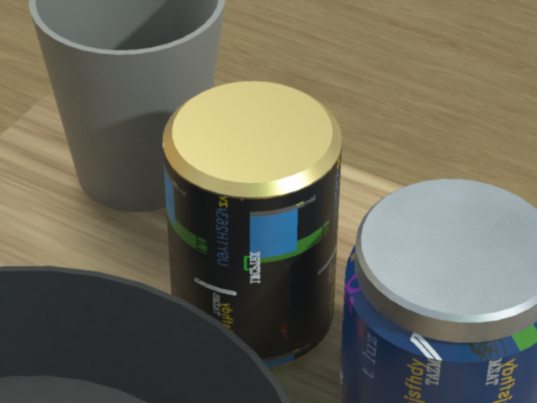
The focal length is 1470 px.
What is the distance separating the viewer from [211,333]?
2.013ft

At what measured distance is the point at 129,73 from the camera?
2.160ft

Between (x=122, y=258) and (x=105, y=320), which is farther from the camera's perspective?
(x=122, y=258)

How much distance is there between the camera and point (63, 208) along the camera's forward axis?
28.84 inches

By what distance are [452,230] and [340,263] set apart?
0.133 m

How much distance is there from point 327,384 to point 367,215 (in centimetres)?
9.8

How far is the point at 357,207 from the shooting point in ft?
2.408

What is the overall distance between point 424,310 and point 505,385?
5.0cm

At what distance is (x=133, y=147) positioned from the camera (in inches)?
27.37

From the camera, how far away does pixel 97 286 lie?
63.4cm

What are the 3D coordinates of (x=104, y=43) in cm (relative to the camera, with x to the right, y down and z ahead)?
(-8.2, -7.9, 74.0)

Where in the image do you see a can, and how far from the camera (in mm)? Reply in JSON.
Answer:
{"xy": [255, 213], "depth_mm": 586}

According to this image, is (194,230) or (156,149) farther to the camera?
(156,149)

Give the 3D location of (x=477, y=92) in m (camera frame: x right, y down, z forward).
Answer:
(0.262, -0.136, 1.841)

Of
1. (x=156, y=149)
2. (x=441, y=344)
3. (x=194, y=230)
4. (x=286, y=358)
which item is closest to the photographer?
(x=441, y=344)

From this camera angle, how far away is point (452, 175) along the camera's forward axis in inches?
67.89

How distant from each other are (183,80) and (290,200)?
0.376 feet

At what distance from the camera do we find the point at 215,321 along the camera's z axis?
2.015ft
